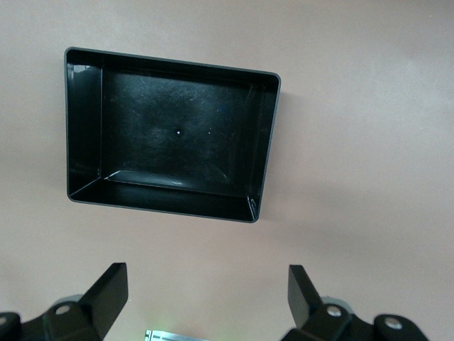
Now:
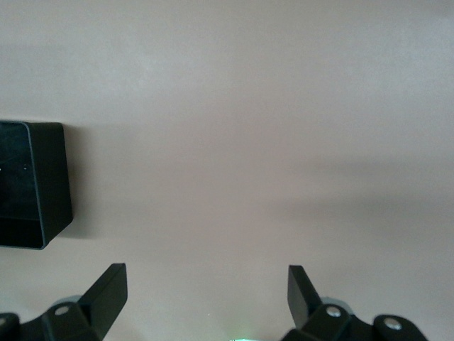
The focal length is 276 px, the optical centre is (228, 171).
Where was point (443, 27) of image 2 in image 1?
[407, 67]
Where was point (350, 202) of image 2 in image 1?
[293, 213]
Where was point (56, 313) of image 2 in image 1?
on the gripper
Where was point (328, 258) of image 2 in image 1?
[261, 264]
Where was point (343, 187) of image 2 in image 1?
[289, 198]
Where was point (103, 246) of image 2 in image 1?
[30, 208]
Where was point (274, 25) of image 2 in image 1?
[256, 22]
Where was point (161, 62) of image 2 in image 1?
[133, 28]
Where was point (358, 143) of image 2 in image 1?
[312, 158]
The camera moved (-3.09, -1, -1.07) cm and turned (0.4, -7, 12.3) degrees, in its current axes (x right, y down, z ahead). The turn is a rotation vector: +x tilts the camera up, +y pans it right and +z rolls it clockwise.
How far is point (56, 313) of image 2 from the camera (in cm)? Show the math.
In image 1: it moves with the camera, so can't triangulate
Depth: about 10.3 cm
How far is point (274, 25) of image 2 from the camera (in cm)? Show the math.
In image 1: (256, 22)
Lens distortion: small
Without the rotation = (256, 22) rotated by (-0.4, 7, -12.3) degrees = (257, 16)
Shift in x = 257 - 274 = -17 px
Pixels from centre = 257 - 228 = 29 px
Depth = (focal length * move right - pixels from centre * move ahead) / shift = (276 * (-3.09) - 29 * (-1.07)) / (-17) = (-852.84 - (-31.03)) / (-17) = -821.81 / (-17) = 48.3 cm
